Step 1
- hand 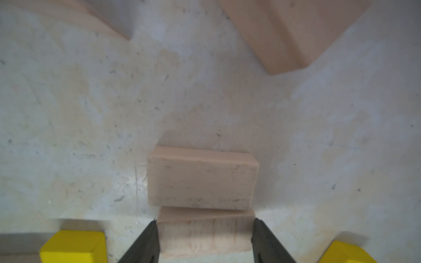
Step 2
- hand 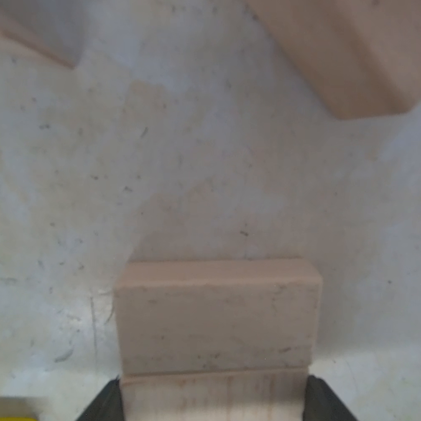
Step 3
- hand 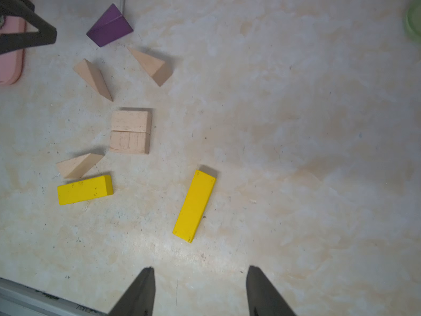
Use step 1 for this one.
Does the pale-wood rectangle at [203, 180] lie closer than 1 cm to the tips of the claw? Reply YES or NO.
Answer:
NO
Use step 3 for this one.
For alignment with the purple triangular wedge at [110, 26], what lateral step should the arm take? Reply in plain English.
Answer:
14.0 cm to the left, approximately.
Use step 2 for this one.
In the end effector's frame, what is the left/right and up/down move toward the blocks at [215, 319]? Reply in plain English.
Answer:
Correction is 0.2 cm to the left and 2.6 cm up.
